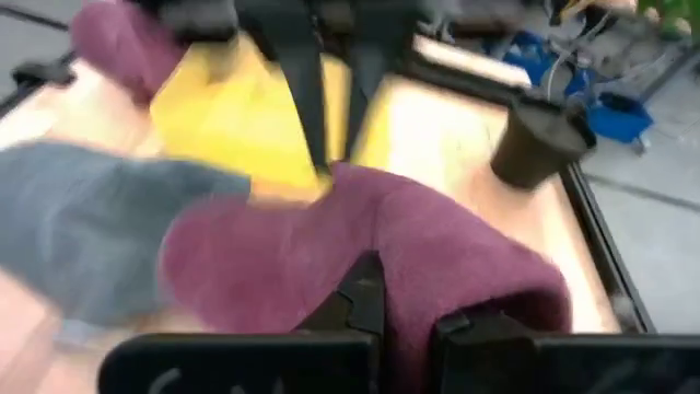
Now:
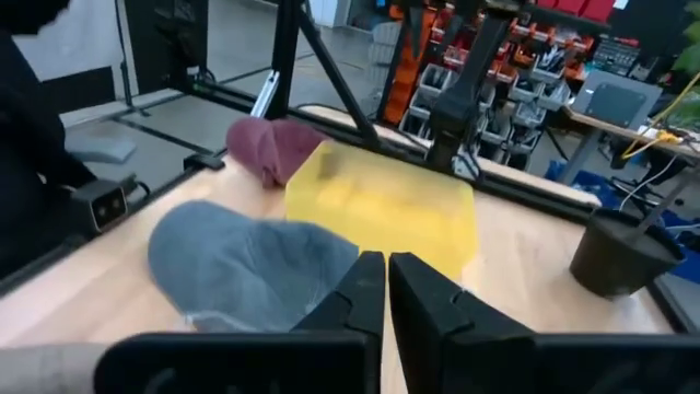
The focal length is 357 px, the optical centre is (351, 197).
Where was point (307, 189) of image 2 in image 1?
[191, 102]
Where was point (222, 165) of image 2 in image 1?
[72, 77]
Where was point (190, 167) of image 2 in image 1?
[26, 83]
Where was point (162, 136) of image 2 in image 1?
[22, 15]
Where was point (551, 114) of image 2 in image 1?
out of view
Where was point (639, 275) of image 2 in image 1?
[553, 165]
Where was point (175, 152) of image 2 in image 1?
[49, 38]
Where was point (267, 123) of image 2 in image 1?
[123, 10]
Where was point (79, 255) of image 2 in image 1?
out of view
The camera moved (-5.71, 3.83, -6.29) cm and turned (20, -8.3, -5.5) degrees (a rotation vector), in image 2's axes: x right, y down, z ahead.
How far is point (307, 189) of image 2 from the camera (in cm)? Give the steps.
Match in image 1: (191, 102)
Lens distortion: small
Corrected for the turn = (191, 102) rotated by (-20, 8.3, 5.5) degrees = (257, 219)
Shift in x = 257 − 307 = -50 px
Pixels from centre = 257 − 351 = -94 px
Depth = (focal length × move right − pixels from centre × move ahead) ÷ shift = (357 × (-5.71) − (-94) × (-6.29)) ÷ (-50) = (-2038.47 − 591.26) ÷ (-50) = -2629.73 ÷ (-50) = 52.6 cm
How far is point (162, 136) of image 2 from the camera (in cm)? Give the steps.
Match in image 1: (22, 15)
Lens distortion: small
Corrected for the turn = (22, 15) rotated by (-20, 8.3, 5.5) degrees = (144, 142)
Shift in x = 144 − 162 = -18 px
Pixels from centre = 144 − 351 = -207 px
Depth = (focal length × move right − pixels from centre × move ahead) ÷ shift = (357 × (-5.71) − (-207) × (-6.29)) ÷ (-18) = (-2038.47 − 1302.03) ÷ (-18) = -3340.5 ÷ (-18) = 185.6 cm
